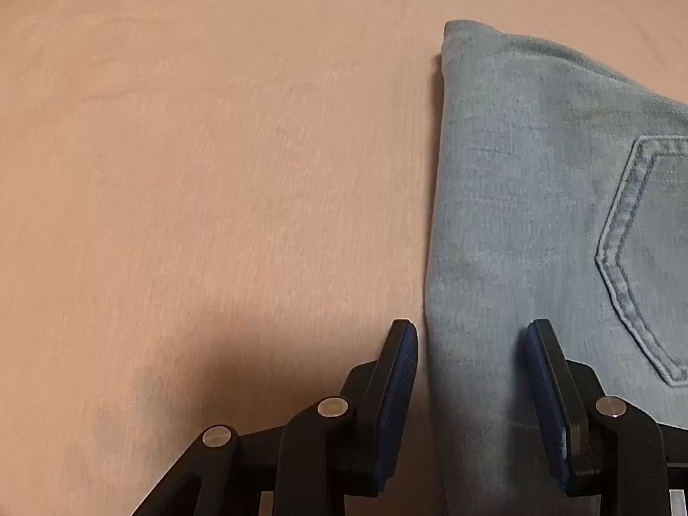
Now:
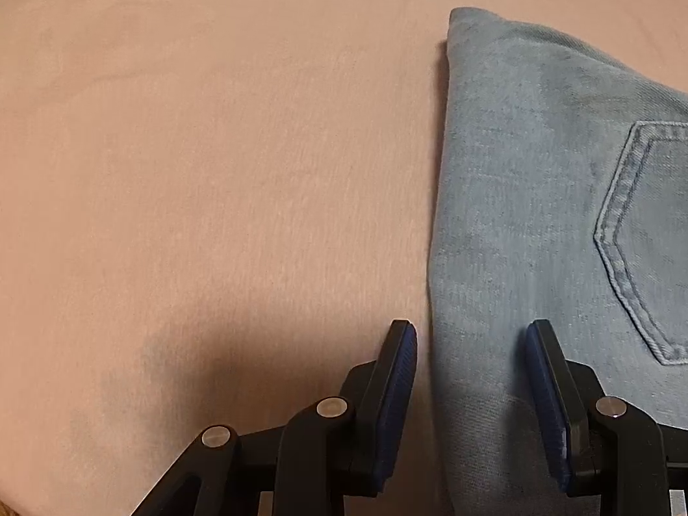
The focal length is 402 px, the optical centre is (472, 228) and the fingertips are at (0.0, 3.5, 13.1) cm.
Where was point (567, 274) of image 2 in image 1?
[568, 299]
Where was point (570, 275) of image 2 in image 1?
[570, 300]
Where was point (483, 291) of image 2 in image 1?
[481, 318]
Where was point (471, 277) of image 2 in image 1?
[469, 304]
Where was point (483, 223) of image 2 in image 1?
[480, 249]
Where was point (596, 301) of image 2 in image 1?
[598, 325]
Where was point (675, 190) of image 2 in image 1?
[679, 207]
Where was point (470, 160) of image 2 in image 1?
[466, 184]
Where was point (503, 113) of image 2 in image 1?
[500, 132]
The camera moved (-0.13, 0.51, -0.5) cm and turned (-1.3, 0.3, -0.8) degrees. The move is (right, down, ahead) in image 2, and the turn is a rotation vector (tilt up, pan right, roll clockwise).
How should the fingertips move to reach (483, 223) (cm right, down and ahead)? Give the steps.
In image 1: (480, 249)
Lens distortion: small
With the camera's turn undone = (480, 249) rotated by (1.3, -0.3, 0.8) degrees = (478, 240)
Disparity in y = 240 − 223 = 17 px
Pixels from centre = 240 − 228 = 12 px
Depth = (focal length × move down − pixels from centre × move ahead) / disparity = (402 × 0.51 − 12 × (-0.5)) / 17 = (205.02 − (-6)) / 17 = 211.02 / 17 = 12.4 cm
Right of the camera = (x − centre x) × depth / focal length = (483 − 472) × 12.4 / 402 = 0.3 cm
Down from the camera = (y − centre y) × depth / focal length = (223 − 228) × 12.4 / 402 = -0.2 cm
Offset = (right, down, depth) − fingertips = (0.3, -0.2, 12.4) − (0.0, 3.5, 13.1) = (0.3, -3.7, -0.7) cm
Between the fingers? no
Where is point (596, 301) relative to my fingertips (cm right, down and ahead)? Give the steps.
In image 1: (598, 325)
Lens distortion: too large to triangulate
Depth ≈ 12.6 cm
Right of the camera ≈ 4.1 cm
Down from the camera ≈ 2.4 cm
Offset = (right, down, depth) − fingertips = (4.1, 2.4, 12.6) − (0.0, 3.5, 13.1) = (4.1, -1.1, -0.5) cm
Between the fingers? maybe
